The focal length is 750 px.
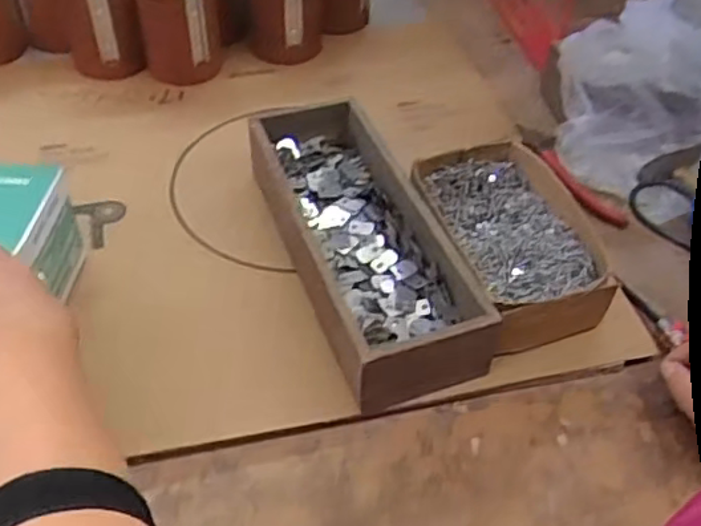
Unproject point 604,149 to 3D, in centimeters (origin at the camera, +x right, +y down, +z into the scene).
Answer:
(24.0, -10.7, 70.7)

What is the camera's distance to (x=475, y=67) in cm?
85.6

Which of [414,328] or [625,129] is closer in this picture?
[414,328]

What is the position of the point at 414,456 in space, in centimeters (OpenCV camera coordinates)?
(4.4, 13.2, 51.2)

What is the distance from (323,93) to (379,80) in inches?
2.39

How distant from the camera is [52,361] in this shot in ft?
1.102

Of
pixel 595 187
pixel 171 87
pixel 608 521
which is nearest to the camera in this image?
pixel 608 521

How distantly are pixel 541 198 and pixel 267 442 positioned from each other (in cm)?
30.9

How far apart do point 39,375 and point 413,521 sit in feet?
0.858

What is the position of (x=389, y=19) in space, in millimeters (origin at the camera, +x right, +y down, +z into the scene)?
(52, -326, 1002)

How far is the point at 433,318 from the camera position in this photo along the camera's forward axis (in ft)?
1.772

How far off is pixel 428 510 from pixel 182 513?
15.7 centimetres

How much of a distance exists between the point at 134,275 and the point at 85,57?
11.61 inches

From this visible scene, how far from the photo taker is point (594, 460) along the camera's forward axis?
0.511m

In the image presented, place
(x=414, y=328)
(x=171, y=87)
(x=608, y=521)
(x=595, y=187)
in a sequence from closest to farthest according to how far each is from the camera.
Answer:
(x=608, y=521) < (x=414, y=328) < (x=595, y=187) < (x=171, y=87)

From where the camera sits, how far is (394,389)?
51.7 cm

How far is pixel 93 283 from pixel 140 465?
16.9 centimetres

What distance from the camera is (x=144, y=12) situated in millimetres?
742

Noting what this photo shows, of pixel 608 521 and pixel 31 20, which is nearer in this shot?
pixel 608 521

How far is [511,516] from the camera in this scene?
0.482m

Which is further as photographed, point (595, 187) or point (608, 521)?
point (595, 187)

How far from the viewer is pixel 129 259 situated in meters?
0.611

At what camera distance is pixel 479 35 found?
920 mm
